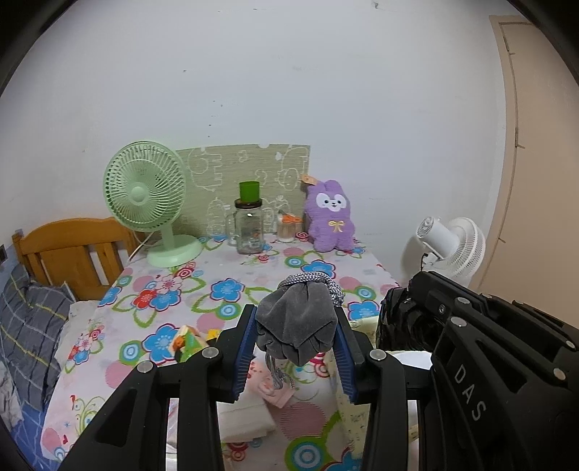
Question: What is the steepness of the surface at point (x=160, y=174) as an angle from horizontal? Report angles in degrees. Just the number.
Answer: 87

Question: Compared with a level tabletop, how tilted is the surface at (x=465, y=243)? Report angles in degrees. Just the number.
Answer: 60

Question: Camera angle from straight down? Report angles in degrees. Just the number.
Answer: 66

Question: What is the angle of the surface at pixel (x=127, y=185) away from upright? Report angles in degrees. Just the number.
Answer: 8

